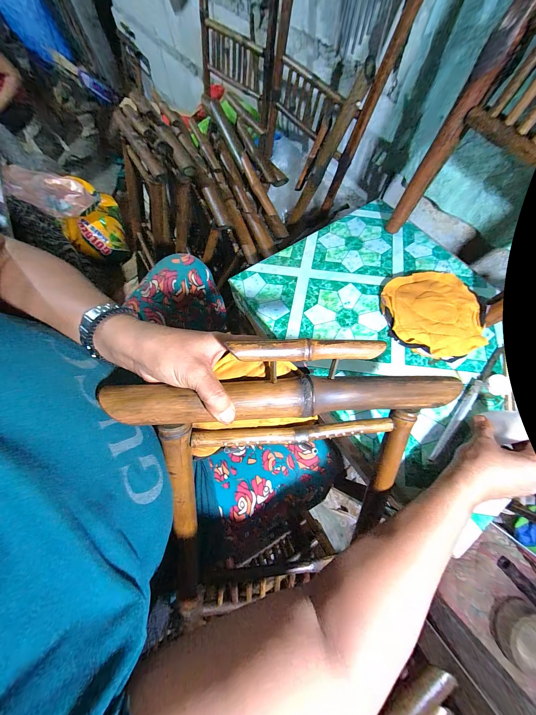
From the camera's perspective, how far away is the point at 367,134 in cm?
55.8

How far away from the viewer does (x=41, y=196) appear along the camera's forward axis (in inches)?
39.07

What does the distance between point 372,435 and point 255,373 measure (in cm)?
22.8

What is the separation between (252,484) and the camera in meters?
0.384

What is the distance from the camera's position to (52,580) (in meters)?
0.126

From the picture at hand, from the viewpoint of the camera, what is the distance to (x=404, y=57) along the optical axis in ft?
1.416

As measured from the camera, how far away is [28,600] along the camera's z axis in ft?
0.382

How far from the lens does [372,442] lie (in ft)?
1.126

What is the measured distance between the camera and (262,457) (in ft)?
1.341

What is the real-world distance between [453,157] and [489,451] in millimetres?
532

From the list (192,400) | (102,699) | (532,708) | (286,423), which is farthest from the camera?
(532,708)

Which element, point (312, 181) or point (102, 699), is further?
point (312, 181)

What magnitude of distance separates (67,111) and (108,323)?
2679 millimetres

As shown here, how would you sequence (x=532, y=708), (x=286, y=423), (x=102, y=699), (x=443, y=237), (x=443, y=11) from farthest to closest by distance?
(x=443, y=237)
(x=443, y=11)
(x=532, y=708)
(x=286, y=423)
(x=102, y=699)

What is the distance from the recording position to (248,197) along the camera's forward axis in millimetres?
550

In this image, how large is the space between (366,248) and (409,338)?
0.705 ft

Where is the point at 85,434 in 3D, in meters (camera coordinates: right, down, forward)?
(-0.144, 0.061, 0.183)

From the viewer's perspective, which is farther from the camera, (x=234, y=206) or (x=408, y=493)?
(x=234, y=206)

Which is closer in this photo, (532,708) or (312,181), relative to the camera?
(532,708)

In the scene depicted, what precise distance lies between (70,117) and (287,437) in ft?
9.170

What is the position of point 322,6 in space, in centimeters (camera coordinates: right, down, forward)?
(11.5, -74.4, 49.1)

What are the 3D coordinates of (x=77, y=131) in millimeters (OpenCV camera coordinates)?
(-1417, -1682, 1725)

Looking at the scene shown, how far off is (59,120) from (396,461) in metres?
2.861
